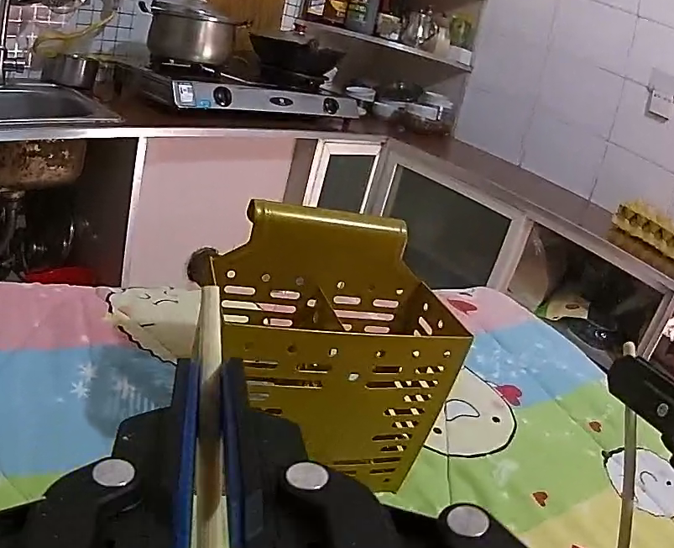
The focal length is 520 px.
- Which one is closer up, the gold perforated utensil holder at (339, 351) or point (610, 299)?
- Looks like the gold perforated utensil holder at (339, 351).
- What's the depth to point (527, 27), in centimeters? Roughly is fine.
- That's 185 centimeters.
- Which has the larger depth value, point (593, 73) or point (284, 276)?
- I think point (593, 73).
